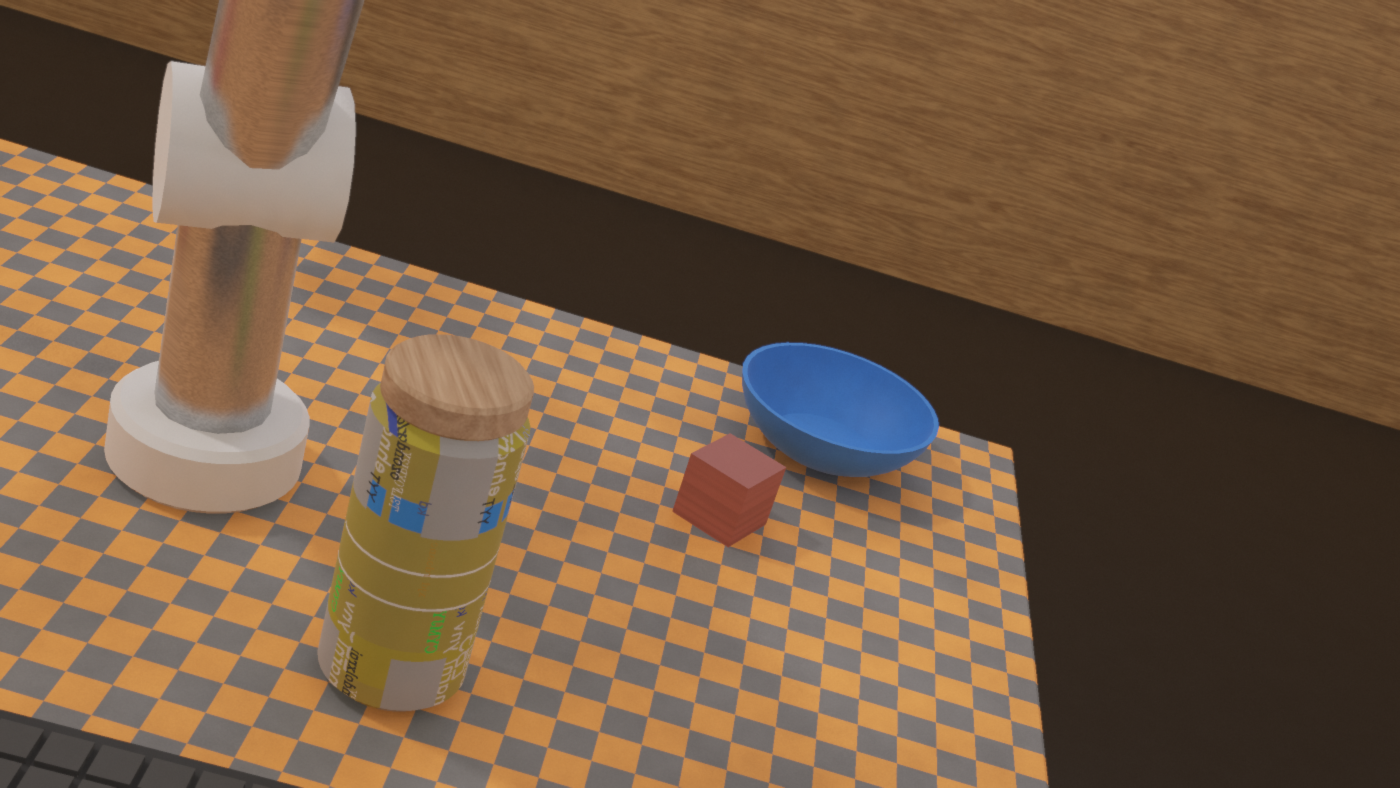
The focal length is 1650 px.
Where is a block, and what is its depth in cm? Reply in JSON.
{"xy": [728, 489], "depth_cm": 86.4}
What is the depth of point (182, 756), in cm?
62.2
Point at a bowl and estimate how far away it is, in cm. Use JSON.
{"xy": [836, 409], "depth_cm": 102.6}
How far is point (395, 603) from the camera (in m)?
0.661
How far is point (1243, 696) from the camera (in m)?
2.580
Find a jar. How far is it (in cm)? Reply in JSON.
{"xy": [425, 521], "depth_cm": 64.2}
